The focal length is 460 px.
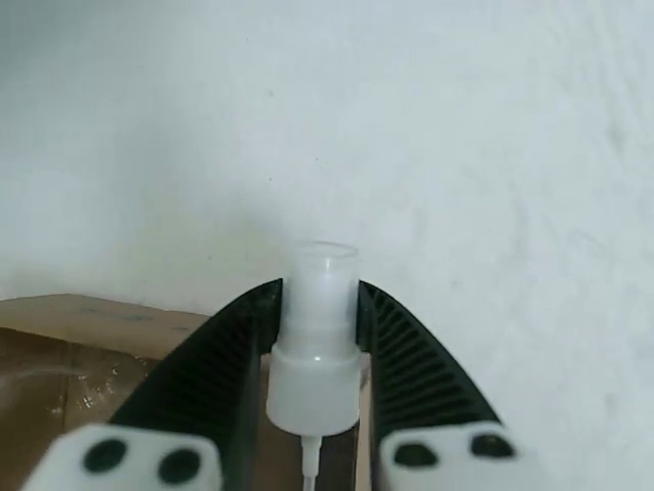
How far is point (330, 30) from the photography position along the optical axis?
197 mm

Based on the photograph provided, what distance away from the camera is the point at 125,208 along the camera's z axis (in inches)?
8.64

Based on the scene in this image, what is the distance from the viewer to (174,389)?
0.091 m

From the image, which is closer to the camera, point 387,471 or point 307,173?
point 387,471

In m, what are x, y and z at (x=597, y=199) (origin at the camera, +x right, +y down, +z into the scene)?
(0.095, -0.017, 0.170)

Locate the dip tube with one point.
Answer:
(305, 465)

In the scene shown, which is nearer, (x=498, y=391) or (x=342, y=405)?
(x=342, y=405)

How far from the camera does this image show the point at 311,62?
19.8 centimetres

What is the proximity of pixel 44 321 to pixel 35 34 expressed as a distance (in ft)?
0.532

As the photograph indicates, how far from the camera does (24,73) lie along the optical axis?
24.0cm

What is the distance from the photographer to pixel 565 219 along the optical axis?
172 millimetres

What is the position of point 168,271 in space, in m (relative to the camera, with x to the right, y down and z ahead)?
(-0.077, 0.012, 0.212)

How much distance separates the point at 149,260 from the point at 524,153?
16.8cm

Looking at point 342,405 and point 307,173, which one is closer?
point 342,405

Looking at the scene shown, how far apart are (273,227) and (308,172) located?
0.028 m

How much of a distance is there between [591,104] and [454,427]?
142mm

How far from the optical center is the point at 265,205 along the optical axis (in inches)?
7.93

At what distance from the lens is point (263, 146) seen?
0.664 ft
